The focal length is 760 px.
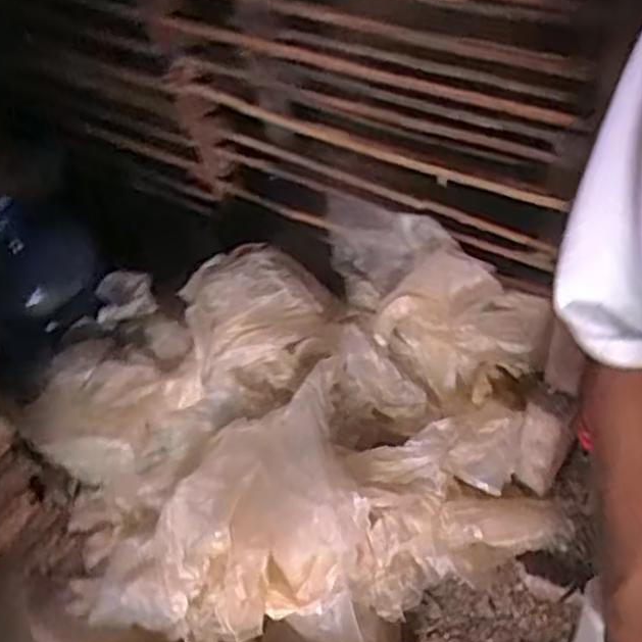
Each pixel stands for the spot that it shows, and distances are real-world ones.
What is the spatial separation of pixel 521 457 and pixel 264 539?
1.538 ft

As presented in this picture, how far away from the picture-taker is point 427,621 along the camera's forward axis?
1.451 m

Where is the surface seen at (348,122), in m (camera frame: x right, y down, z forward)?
(0.062, -0.442, 1.694)

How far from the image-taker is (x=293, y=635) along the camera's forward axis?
139.5cm

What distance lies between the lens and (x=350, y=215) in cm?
149.0

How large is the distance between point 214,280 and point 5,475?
488 millimetres

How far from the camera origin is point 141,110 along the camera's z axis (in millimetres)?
1713

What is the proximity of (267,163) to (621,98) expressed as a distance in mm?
1301

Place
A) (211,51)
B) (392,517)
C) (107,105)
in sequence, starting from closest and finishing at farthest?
(392,517)
(211,51)
(107,105)

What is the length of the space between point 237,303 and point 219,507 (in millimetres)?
371

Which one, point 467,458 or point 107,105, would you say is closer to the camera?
point 467,458

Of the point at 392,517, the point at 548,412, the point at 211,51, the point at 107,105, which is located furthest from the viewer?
the point at 107,105

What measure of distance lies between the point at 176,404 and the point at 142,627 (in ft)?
1.386

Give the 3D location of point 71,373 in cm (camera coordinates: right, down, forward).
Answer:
(-48.4, 10.2, 148.7)

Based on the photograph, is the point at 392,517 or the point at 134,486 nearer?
the point at 392,517

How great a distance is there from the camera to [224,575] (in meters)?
1.281

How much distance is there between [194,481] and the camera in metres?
1.301

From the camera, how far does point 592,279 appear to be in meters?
0.434

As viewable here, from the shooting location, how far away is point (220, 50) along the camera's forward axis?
1482 millimetres

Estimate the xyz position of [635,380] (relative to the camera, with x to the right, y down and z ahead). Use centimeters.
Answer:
(17.9, 3.4, 42.5)

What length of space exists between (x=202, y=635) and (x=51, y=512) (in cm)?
37.7

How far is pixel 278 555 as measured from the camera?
4.292 feet

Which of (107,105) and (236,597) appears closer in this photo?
(236,597)
